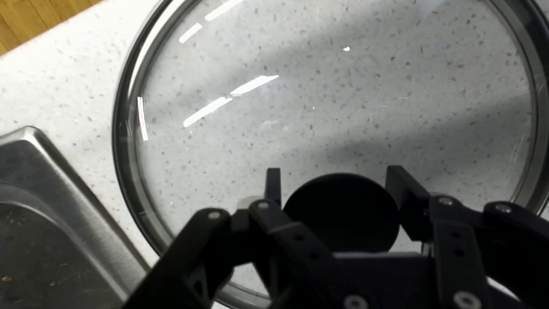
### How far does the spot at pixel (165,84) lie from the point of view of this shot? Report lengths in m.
0.196m

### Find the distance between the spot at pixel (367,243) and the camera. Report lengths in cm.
15.3cm

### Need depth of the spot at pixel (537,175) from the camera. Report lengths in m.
0.204m

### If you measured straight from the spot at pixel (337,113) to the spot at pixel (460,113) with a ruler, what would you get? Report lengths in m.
0.075m

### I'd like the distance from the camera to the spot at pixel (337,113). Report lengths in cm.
19.8cm

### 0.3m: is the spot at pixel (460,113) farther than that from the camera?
no

